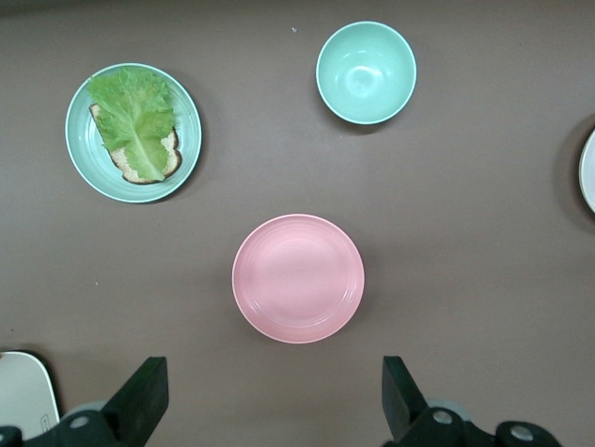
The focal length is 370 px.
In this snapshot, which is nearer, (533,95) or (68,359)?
(533,95)

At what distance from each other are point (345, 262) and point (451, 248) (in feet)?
0.545

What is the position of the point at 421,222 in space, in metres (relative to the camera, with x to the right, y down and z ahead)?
(0.190, -0.001, 0.556)

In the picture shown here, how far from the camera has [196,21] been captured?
0.536 m

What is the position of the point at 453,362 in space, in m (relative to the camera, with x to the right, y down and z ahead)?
(0.249, 0.222, 0.574)

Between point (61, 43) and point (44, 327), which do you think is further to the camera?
point (44, 327)

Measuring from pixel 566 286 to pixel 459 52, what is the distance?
0.395 metres

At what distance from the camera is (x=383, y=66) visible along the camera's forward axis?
52.1cm

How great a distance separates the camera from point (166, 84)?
531mm

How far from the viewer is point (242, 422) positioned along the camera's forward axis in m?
0.589

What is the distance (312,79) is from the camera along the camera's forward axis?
541mm

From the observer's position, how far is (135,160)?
520 millimetres

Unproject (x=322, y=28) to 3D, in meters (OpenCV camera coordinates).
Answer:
(0.037, -0.285, 0.534)

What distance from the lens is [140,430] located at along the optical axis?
0.406 ft

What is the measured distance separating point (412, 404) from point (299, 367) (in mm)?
499

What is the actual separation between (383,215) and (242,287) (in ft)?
0.794

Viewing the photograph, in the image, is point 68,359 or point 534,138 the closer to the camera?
point 534,138

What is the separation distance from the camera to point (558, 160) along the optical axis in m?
0.544

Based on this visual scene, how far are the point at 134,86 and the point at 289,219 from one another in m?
0.292

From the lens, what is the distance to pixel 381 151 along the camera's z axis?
54.8 cm

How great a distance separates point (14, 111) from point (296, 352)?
56.9 centimetres
